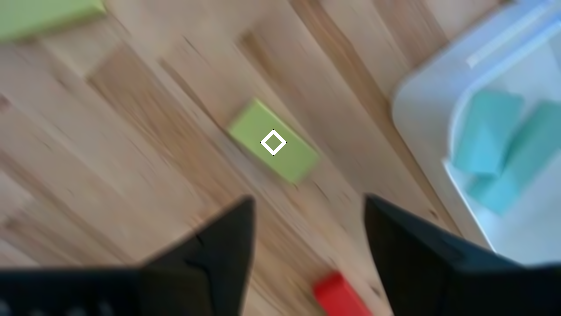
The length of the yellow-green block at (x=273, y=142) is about 0.062 m.
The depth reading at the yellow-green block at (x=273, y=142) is 0.196 m.
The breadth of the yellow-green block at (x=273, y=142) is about 0.030 m.
